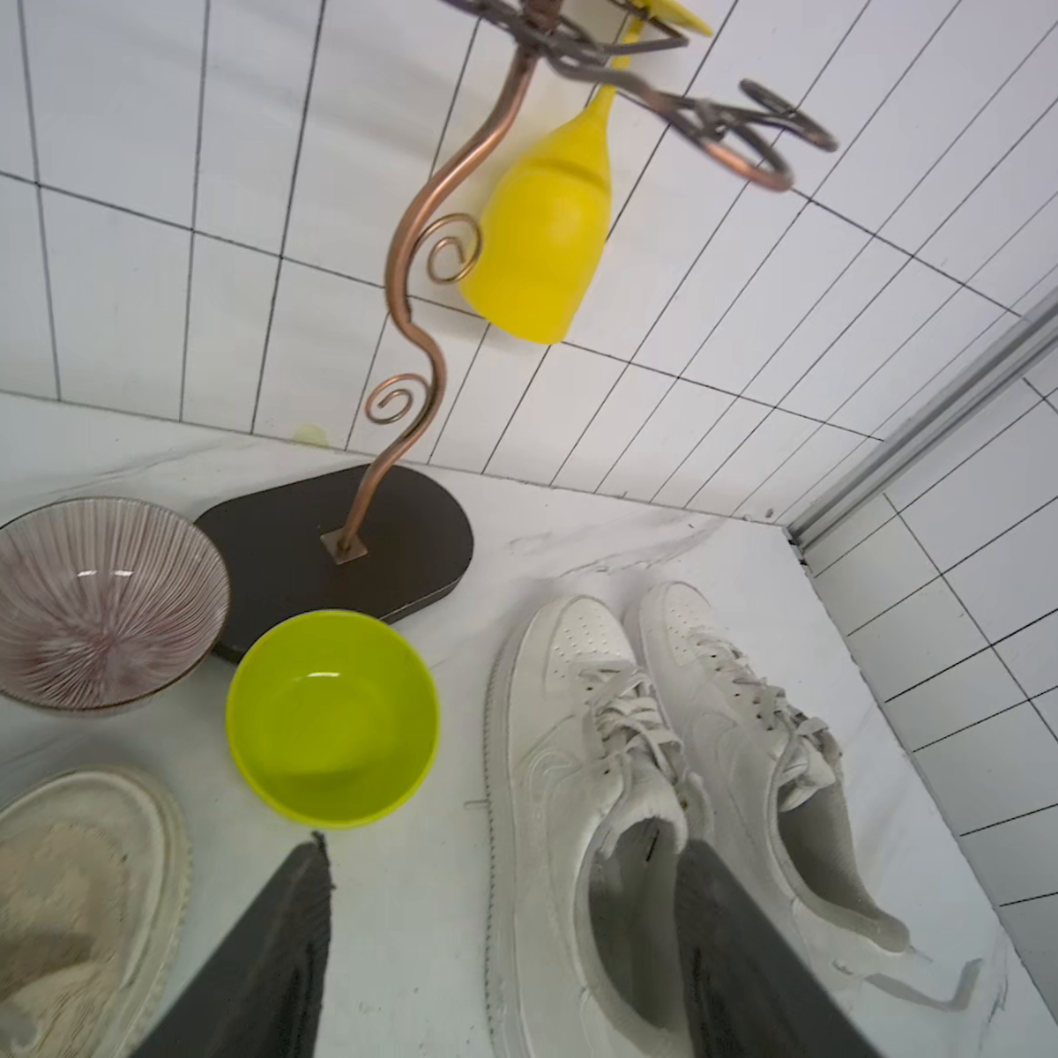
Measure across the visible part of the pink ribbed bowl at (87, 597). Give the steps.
Real size ≈ 10.3 cm
Edge pixels: (88, 497), (88, 712)
Apparent size = 712 − 497 = 215 px
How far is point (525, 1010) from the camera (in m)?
0.284
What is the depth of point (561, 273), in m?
0.354
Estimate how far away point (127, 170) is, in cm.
33.3
